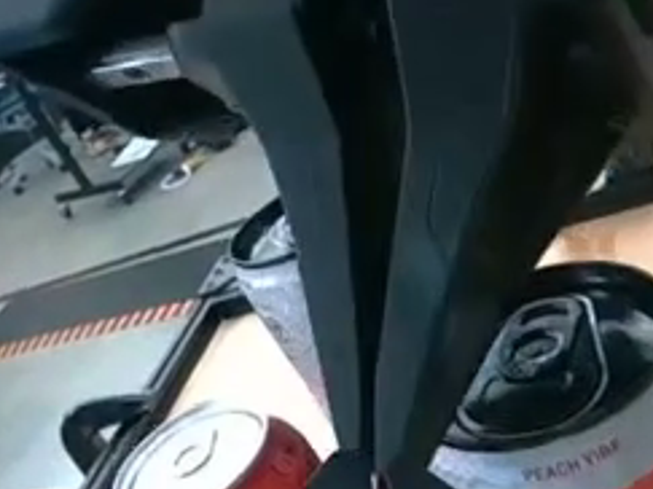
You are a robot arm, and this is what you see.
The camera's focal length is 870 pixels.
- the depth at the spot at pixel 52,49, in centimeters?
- ~18.3 centimeters.
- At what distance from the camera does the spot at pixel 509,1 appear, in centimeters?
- ~12.3 centimeters.
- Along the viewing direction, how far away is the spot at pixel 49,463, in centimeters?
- ~248.6 centimeters.
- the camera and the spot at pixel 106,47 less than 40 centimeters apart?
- Yes.
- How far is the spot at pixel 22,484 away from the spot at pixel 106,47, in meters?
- ~2.529 meters.
